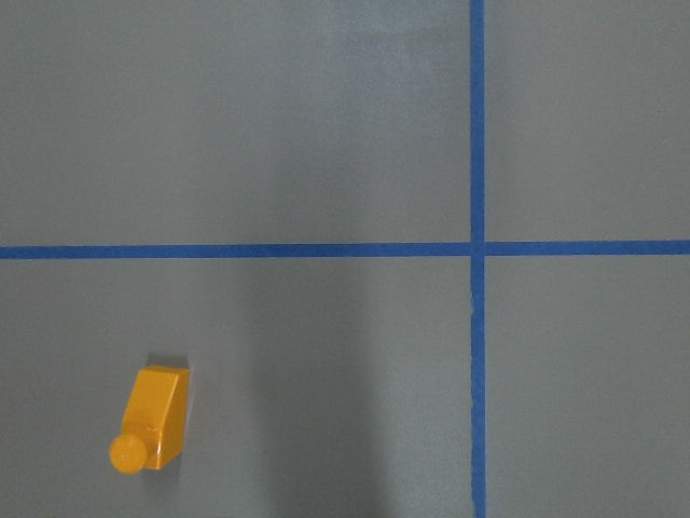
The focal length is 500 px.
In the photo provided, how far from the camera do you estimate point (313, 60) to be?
37.3 centimetres

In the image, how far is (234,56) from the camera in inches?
14.94

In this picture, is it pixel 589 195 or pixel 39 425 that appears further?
pixel 39 425

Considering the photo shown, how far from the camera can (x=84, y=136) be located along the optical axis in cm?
39.1

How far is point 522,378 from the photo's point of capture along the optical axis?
0.36 metres

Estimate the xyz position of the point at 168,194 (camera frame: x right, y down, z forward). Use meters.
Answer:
(-0.137, -0.048, 0.384)

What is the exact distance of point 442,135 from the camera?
1.192 ft

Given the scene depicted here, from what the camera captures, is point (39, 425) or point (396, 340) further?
point (39, 425)

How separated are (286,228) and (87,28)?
22.5cm

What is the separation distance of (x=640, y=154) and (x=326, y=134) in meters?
0.22

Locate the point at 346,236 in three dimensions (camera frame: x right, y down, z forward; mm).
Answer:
(0, -15, 370)

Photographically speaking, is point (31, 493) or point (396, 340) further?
point (31, 493)

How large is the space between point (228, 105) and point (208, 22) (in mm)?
66

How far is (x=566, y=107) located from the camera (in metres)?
0.35

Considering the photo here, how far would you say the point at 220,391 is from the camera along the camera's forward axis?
0.38 metres

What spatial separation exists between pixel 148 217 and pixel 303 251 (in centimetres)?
12.5

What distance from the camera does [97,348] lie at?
389 millimetres

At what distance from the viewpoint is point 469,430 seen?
35.9 cm

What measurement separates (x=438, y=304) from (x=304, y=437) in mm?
140

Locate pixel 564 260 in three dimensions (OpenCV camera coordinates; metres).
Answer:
(0.155, 0.002, 0.354)

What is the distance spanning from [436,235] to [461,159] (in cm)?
5.9
